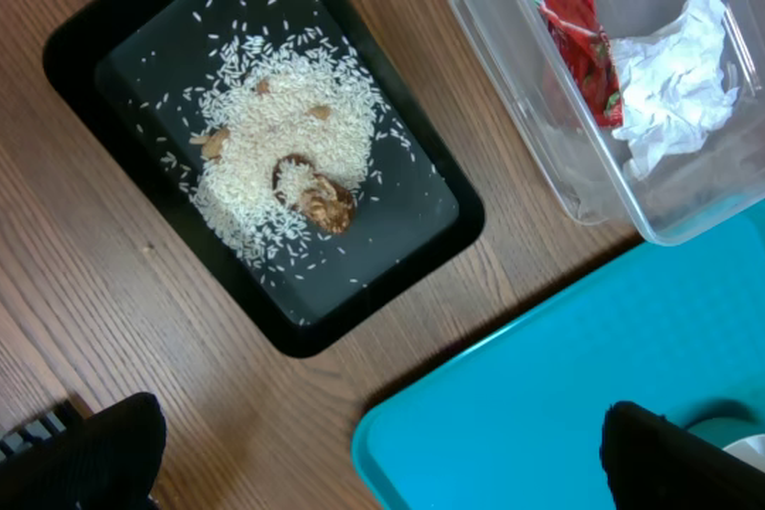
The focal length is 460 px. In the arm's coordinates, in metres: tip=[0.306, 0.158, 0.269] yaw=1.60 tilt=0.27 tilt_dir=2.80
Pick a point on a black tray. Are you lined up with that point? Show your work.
Black tray: pixel (417, 227)
Where the gripper would land: (350, 229)
Gap right in the image ≈ 0.053 m
Gap up in the image ≈ 0.001 m
Image right, in the arm's axes = (cos(yaw), sin(yaw)) = (cos(1.60), sin(1.60)) = (-0.029, 1.000)
Image up, in the arm's axes = (-sin(yaw), cos(yaw)) = (-1.000, -0.029)
Move = gap right · image right + gap up · image up = 0.053 · (-0.029, 1.000) + 0.001 · (-1.000, -0.029) = (-0.003, 0.053) m
Goal = tip + move = (0.306, 0.158) + (-0.003, 0.053) = (0.303, 0.211) m
Distance to move = √((-0.003)² + 0.053²) = 0.053 m
Lined up (within 0.02 m)? 0.053 ≥ 0.02, so no
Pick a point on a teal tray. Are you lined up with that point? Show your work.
Teal tray: pixel (687, 332)
Where the gripper would land: (350, 229)
Gap right in the image ≈ 0.298 m
Gap up in the image ≈ -0.094 m
Image right, in the arm's axes = (cos(yaw), sin(yaw)) = (cos(1.60), sin(1.60)) = (-0.029, 1.000)
Image up, in the arm's axes = (-sin(yaw), cos(yaw)) = (-1.000, -0.029)
Move = gap right · image right + gap up · image up = 0.298 · (-0.029, 1.000) + (-0.094) · (-1.000, -0.029) = (0.085, 0.301) m
Goal = tip + move = (0.306, 0.158) + (0.085, 0.301) = (0.391, 0.459) m
Distance to move = √(0.085² + 0.301²) = 0.313 m
Lined up (within 0.02 m)? 0.313 ≥ 0.02, so no
